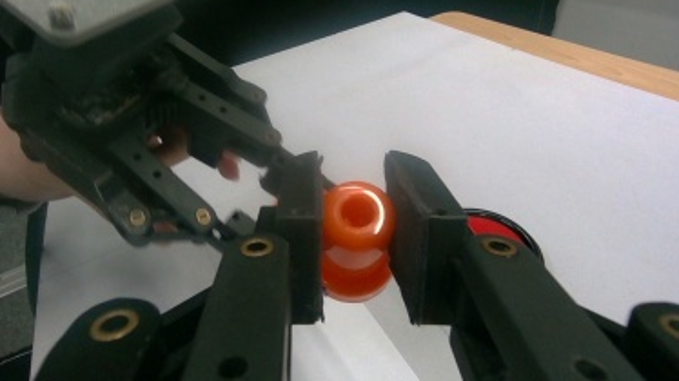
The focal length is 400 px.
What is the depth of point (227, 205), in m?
0.299
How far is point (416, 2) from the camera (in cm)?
88.0
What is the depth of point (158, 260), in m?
0.266
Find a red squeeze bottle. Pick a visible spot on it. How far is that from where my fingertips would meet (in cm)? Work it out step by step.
Where the fingertips would meet: at (349, 193), depth ≈ 11.2 cm
Red squeeze bottle: at (358, 222), depth ≈ 9.1 cm
Ahead = object depth - fingertip depth = 9.1 - 11.2 = -2.1 cm
Right of the fingertips ≈ 0.0 cm
Down from the fingertips ≈ 0.5 cm
Total distance = sqrt(ahead^2 + right^2 + down^2) = sqrt((-2.1)^2 + 0.0^2 + 0.5^2) = 2.2 cm
